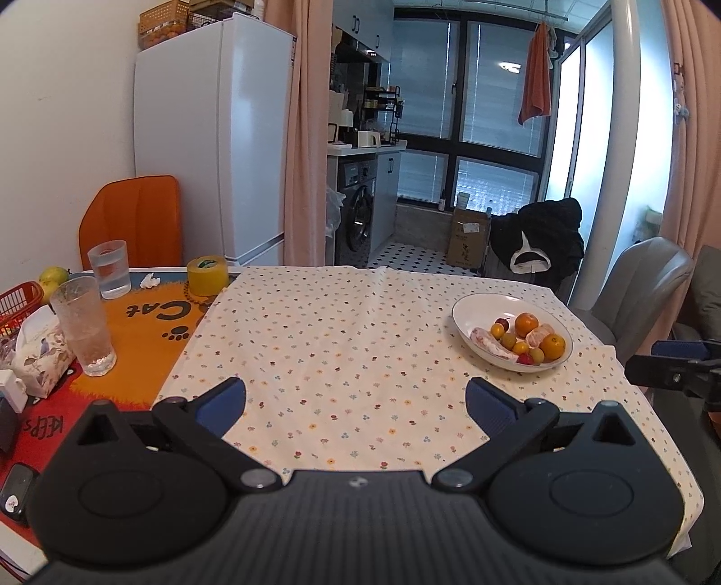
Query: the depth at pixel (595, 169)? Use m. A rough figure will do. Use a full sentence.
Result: The z-distance from the camera to pixel (595, 169) is 1.3 meters.
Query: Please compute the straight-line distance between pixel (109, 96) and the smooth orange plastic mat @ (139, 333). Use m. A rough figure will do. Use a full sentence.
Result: The segment joining pixel (109, 96) and the smooth orange plastic mat @ (139, 333) has a length of 1.1 meters.
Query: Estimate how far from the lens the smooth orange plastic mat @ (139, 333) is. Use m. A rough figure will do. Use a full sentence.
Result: The smooth orange plastic mat @ (139, 333) appears at a camera distance of 0.5 meters.
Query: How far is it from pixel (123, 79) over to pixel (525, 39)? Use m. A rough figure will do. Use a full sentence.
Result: The distance from pixel (123, 79) to pixel (525, 39) is 3.0 meters.
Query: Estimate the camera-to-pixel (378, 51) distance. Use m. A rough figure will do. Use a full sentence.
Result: Pixel (378, 51) sits 2.1 meters from the camera.
